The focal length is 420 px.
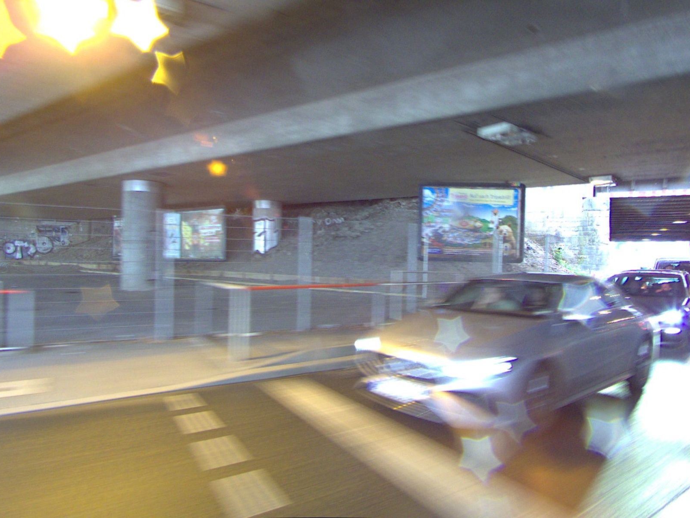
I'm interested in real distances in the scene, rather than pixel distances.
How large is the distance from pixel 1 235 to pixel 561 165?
136 feet

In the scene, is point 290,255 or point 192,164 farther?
point 290,255

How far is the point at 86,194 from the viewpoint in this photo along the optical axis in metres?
21.5

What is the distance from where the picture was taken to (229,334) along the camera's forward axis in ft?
24.5

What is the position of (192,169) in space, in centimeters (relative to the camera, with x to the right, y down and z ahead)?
(-527, -297, 1442)

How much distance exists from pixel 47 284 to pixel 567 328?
68.0 feet

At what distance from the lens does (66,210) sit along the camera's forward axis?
100 feet

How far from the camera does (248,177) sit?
15.9 m

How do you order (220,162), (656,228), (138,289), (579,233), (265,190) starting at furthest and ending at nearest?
(656,228) > (579,233) > (265,190) > (138,289) > (220,162)

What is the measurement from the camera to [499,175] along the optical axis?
15.7 m

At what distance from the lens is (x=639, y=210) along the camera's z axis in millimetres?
26811

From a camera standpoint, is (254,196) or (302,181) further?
(254,196)

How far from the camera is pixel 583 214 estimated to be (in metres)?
21.1

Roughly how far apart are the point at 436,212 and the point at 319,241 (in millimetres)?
7545

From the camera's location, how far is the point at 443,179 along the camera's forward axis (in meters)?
16.4

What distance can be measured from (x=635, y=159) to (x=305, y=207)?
18.7 metres

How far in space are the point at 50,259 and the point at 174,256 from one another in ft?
47.9

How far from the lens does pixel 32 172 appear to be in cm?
1884

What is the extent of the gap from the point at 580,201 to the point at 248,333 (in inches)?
757

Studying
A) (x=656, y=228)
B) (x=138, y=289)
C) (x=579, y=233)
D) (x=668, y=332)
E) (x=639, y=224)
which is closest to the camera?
(x=668, y=332)

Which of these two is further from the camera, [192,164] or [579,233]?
[579,233]

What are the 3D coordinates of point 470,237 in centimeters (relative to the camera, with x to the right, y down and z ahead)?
(478, -81, 1651)

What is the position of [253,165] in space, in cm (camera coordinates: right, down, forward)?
(-301, -295, 1384)
